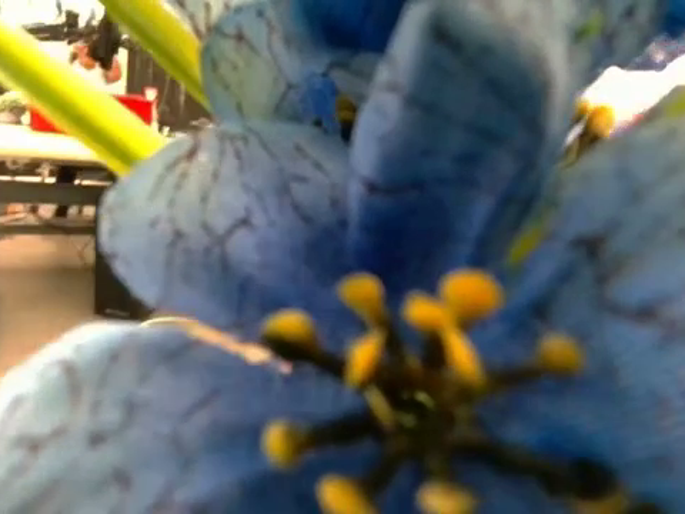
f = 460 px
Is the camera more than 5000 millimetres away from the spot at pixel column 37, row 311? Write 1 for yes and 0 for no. 0
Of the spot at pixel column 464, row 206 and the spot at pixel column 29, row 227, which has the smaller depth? the spot at pixel column 464, row 206
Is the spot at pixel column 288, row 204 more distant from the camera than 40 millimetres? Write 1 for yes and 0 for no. 1
